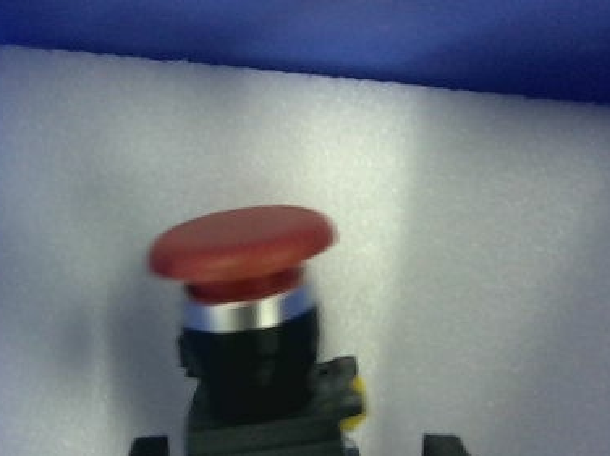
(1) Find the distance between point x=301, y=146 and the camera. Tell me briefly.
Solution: Measured from the camera, point x=301, y=146 is 6.9 inches away.
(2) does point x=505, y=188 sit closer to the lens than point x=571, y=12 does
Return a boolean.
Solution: False
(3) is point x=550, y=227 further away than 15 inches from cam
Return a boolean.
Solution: False
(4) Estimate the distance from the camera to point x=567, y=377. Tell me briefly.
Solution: The depth at point x=567, y=377 is 7.3 inches.
